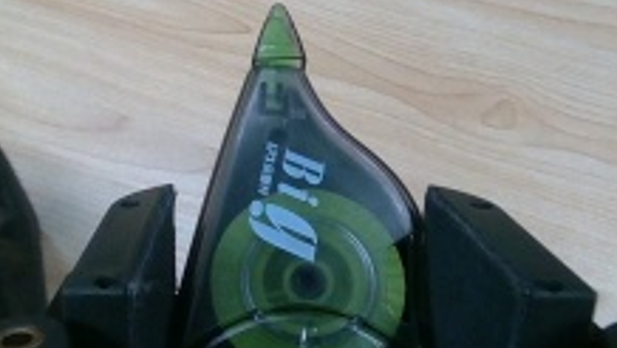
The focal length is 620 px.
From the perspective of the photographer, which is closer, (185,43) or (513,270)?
(513,270)

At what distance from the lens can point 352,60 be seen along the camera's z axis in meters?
0.252

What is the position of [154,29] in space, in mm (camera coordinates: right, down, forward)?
(-66, -61, 259)

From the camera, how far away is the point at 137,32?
0.258m

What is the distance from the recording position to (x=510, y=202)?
22.0 cm

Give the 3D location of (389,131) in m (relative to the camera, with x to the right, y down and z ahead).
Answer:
(0.029, -0.015, 0.234)

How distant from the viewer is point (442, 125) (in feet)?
0.776

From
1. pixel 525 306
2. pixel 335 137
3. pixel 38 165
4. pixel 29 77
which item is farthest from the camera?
pixel 29 77

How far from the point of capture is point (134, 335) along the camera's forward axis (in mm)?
68

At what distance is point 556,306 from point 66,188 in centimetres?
18.7

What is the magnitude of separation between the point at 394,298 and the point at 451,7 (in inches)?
8.18

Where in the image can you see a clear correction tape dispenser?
[304,295]

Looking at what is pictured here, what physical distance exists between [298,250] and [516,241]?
2.8 cm

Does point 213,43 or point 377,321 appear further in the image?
point 213,43

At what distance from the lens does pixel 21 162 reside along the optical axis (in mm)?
223

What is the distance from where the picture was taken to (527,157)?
23.0cm

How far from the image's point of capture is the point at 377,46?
25.6 cm

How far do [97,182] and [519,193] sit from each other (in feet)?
0.491
